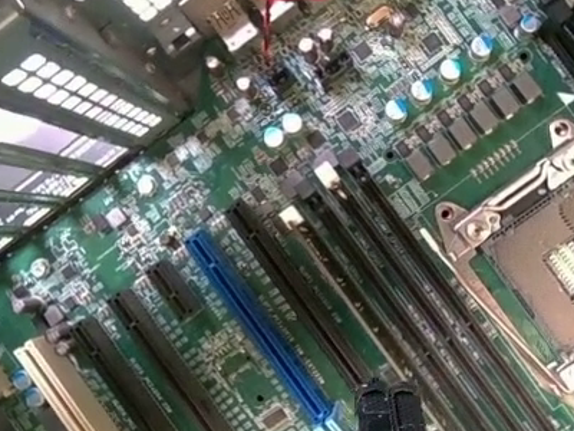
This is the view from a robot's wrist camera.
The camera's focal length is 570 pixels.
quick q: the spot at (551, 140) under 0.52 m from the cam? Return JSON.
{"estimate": true}
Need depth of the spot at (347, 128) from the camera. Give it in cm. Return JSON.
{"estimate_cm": 23.0}
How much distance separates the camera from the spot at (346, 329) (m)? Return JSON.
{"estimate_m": 0.228}
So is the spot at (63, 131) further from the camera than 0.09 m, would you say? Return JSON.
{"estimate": true}
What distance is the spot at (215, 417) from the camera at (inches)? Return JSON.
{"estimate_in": 9.2}
